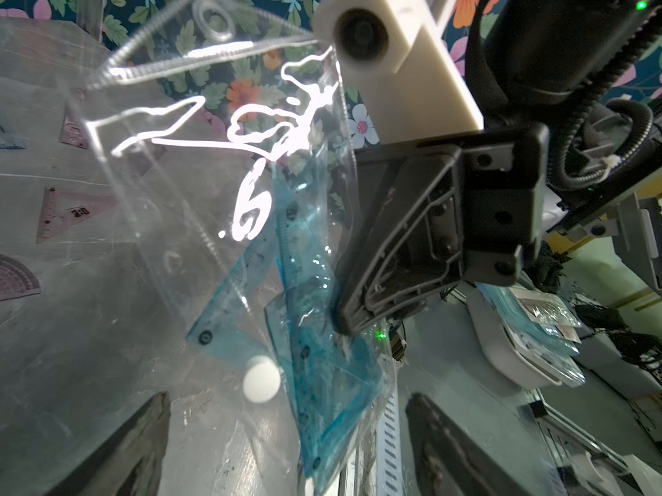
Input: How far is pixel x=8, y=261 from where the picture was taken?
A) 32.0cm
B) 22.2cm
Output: B
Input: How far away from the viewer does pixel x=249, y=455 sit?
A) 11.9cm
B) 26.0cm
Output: B
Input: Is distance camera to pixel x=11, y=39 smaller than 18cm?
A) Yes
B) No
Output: B
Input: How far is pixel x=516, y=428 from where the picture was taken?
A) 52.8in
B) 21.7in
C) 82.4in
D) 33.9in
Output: B
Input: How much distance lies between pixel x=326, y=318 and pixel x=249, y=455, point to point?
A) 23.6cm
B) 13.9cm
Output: A
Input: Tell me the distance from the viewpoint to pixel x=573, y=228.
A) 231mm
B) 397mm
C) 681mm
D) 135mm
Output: B
